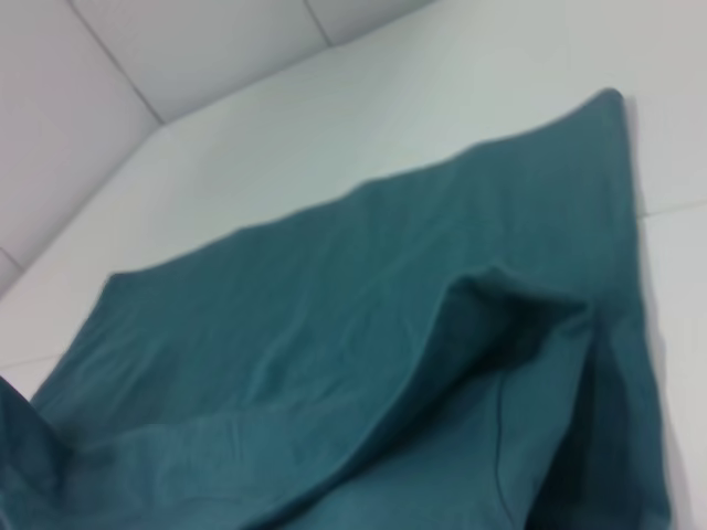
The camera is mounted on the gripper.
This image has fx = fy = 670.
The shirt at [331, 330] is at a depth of 0.439 meters.
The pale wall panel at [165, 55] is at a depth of 1.132 meters.
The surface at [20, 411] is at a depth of 0.493 meters.
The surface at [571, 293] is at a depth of 0.346 meters.
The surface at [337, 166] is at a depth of 0.658 meters.
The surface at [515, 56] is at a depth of 0.632 meters.
